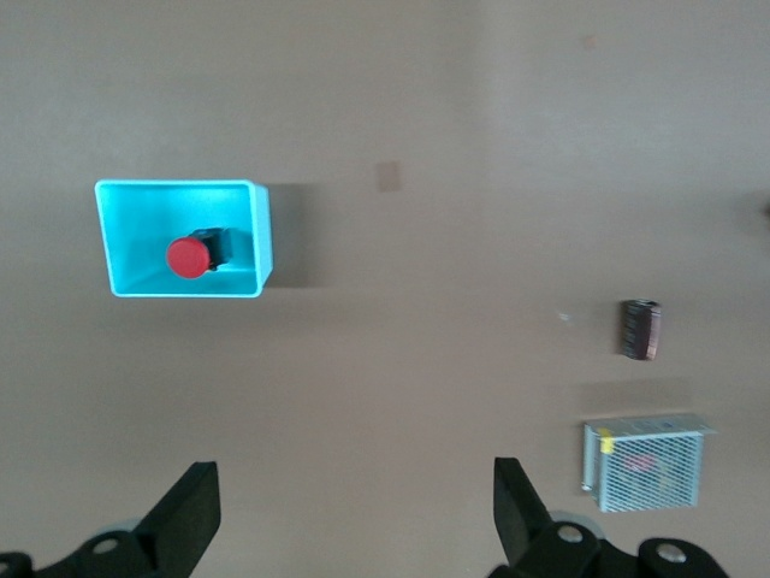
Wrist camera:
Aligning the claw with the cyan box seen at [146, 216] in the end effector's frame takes 24.5 cm left and 11.5 cm up.
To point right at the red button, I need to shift 17.5 cm left and 7.2 cm up.
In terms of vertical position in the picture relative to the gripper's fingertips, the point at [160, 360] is further up.
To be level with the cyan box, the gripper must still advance 33.3 cm.
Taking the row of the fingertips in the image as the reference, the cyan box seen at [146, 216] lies above it.
